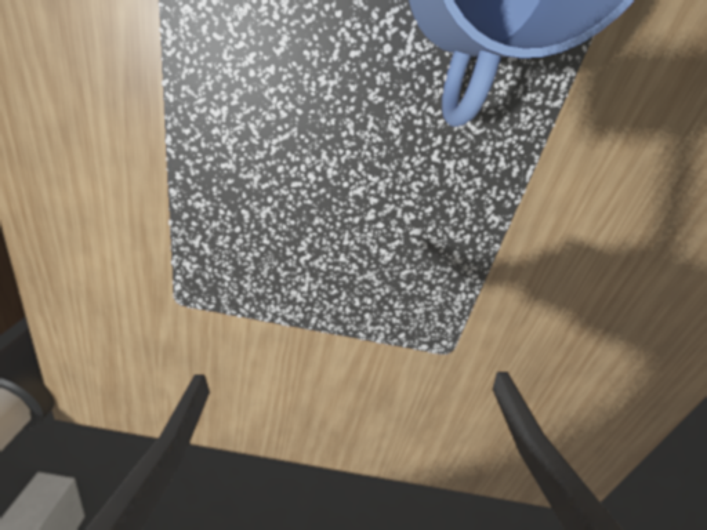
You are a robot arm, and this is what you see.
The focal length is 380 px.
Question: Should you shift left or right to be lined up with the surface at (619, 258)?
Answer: right

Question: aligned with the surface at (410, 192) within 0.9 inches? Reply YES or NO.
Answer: NO.

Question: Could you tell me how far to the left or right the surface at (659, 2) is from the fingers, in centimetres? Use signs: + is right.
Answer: 19

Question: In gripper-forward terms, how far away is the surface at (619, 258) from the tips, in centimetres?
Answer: 19

